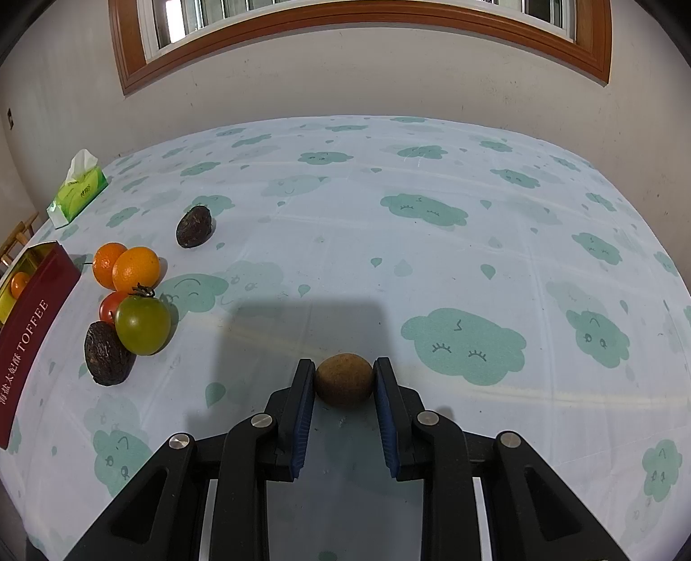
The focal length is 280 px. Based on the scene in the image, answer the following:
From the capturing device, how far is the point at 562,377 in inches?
4.38

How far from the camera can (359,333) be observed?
0.142m

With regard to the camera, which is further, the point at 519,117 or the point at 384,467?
the point at 519,117

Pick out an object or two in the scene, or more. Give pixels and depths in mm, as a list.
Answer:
- green tomato [142,324]: 122 mm
- brown kiwi [345,379]: 105 mm
- red tomato [110,307]: 132 mm

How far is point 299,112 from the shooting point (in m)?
0.650

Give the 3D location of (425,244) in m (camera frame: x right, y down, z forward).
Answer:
(0.057, -0.026, 0.188)

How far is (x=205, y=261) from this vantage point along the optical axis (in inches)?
7.54

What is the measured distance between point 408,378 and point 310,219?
0.144m

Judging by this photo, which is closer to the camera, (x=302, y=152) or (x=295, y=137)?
(x=302, y=152)

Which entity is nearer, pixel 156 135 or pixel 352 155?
pixel 352 155

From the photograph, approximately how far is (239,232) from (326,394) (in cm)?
15.7

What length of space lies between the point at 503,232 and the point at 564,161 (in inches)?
13.75

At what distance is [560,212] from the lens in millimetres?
222

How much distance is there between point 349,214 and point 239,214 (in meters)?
0.099

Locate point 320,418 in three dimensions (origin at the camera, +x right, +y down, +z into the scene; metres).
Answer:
(-0.011, 0.061, 0.112)

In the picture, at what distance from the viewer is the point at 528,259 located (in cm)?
17.4

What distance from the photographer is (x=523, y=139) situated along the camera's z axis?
393 mm

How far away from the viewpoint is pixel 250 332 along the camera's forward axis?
146mm
